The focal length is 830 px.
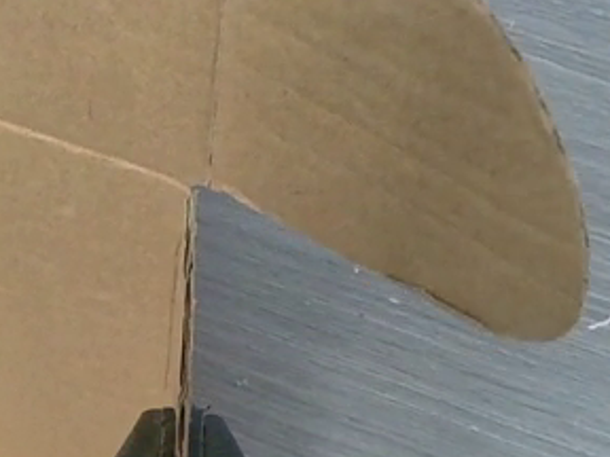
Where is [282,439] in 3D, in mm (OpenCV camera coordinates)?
(-10, 92, 360)

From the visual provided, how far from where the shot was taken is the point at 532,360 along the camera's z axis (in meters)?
0.371

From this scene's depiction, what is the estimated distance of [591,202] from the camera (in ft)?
1.283

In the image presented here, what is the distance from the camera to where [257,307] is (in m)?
0.376

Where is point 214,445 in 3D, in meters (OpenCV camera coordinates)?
(-0.013, 0.032, 0.120)

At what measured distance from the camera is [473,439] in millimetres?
361

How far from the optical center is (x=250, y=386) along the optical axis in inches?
14.42

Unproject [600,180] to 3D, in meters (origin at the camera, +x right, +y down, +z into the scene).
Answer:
(0.130, -0.020, 0.394)

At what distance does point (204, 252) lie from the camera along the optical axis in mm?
385

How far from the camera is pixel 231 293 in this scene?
0.378 meters

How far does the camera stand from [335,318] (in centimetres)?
37.5

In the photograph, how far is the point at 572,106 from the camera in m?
0.404
